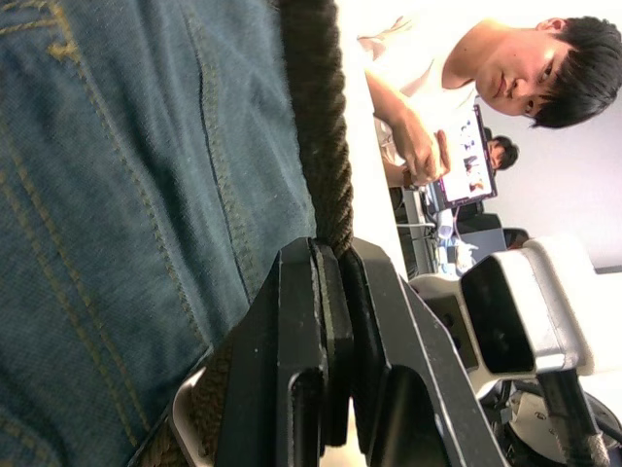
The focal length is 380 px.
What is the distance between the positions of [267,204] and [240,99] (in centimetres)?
6.6

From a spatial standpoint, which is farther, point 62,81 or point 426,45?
point 426,45

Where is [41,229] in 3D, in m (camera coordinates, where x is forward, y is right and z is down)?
(0.118, -0.084, -0.001)

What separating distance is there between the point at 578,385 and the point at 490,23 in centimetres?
89.1

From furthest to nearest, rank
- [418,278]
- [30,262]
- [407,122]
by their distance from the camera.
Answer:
[407,122] → [418,278] → [30,262]

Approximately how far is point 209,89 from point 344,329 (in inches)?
7.17

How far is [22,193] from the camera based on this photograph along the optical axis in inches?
4.55

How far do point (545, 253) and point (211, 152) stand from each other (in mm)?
160

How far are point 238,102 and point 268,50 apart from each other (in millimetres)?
68

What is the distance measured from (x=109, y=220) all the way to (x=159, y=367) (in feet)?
0.189

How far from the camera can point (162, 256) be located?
0.517ft

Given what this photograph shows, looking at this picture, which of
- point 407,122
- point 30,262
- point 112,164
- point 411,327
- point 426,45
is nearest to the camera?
point 411,327

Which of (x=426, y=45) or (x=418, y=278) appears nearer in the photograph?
(x=418, y=278)

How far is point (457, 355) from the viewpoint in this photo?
61 mm

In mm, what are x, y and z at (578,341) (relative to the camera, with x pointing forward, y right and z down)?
(123, 88, 36)

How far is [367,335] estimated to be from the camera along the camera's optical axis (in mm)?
61

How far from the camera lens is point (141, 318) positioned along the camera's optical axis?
14.1cm

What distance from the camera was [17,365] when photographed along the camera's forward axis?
0.106 m

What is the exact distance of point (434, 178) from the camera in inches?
27.94

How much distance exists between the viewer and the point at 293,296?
66mm

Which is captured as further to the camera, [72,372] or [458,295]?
[458,295]

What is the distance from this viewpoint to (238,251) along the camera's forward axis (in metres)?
0.205

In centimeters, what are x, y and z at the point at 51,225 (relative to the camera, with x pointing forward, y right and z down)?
(12.1, -8.3, -0.2)
